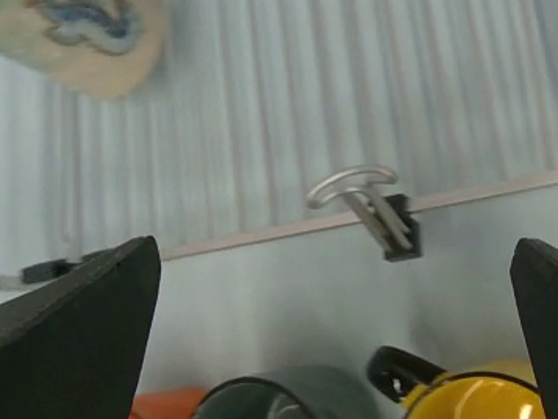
**How far off is the small metal hook at pixel 364,197 from whoever took this picture?**
~29.0 centimeters

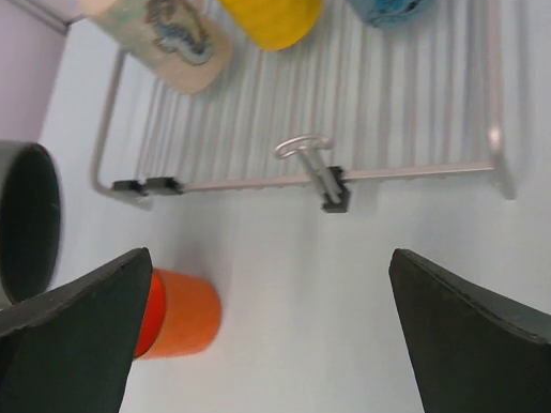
**How far off is pixel 240,194 from whoever took this picture?**
~47.1 centimeters

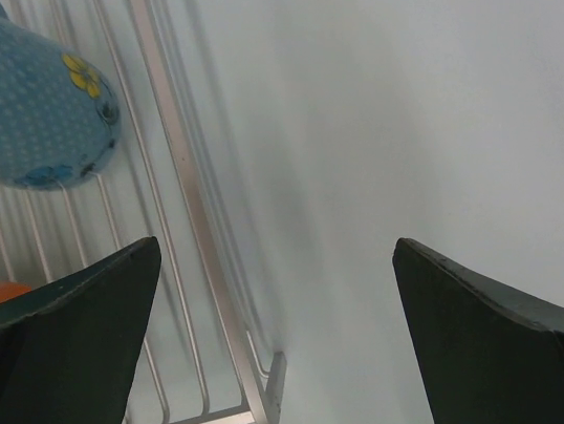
**How far off is the blue cup at pixel 13,104 from whoever took this picture?**
~16.8 centimeters

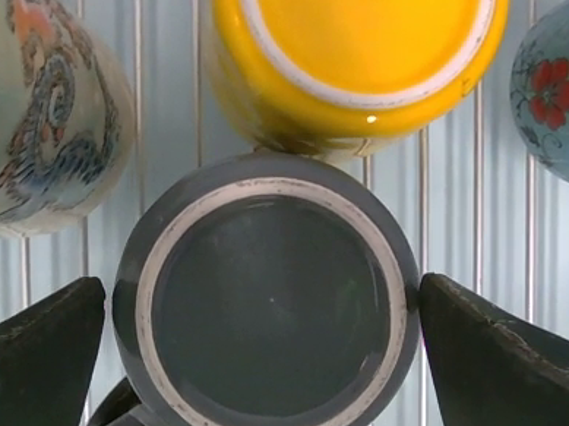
**How far off is pixel 120,161 from whoever took this picture?**
~21.7 centimeters

